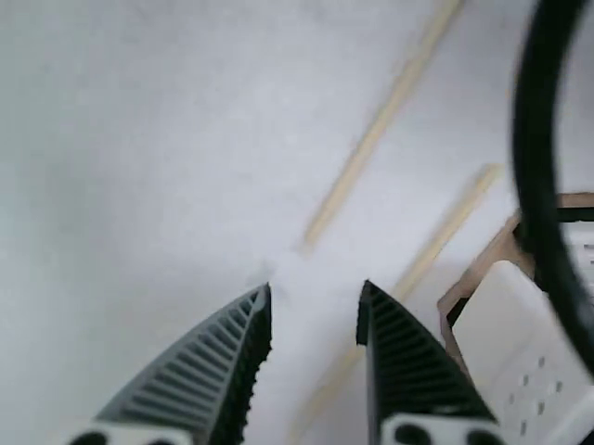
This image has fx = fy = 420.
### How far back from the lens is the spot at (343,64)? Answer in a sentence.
From where the picture was taken, the spot at (343,64) is about 7.1 in away.

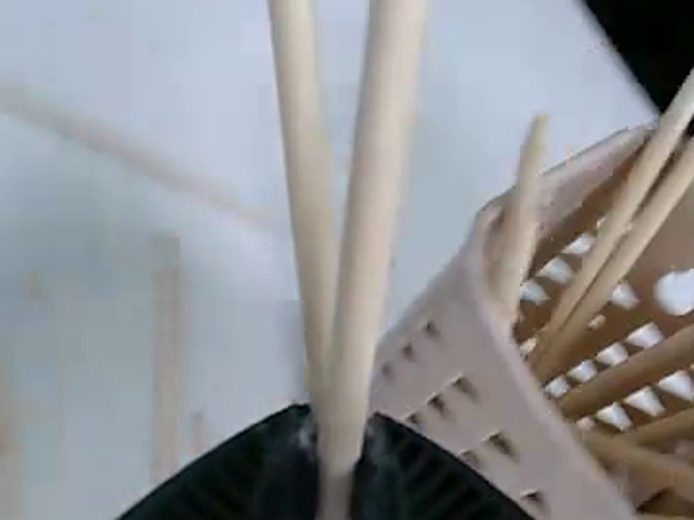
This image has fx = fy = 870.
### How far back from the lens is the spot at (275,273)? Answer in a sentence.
From where the picture was taken, the spot at (275,273) is about 13.6 in away.

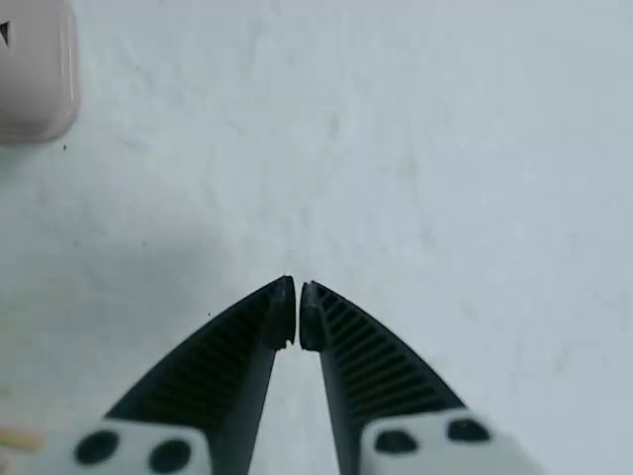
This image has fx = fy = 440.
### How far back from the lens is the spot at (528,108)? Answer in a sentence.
From where the picture was taken, the spot at (528,108) is about 8.7 in away.

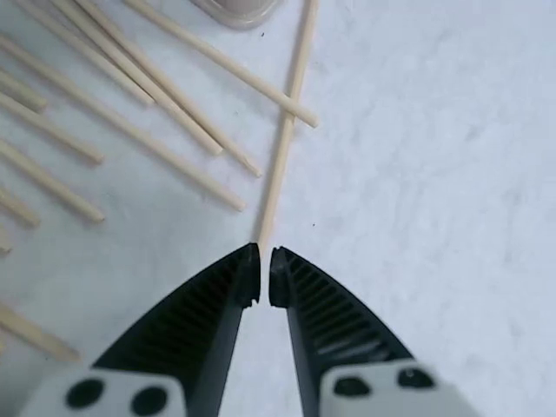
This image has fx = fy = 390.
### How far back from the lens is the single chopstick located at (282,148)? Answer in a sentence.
From where the picture was taken, the single chopstick located at (282,148) is about 7.5 in away.

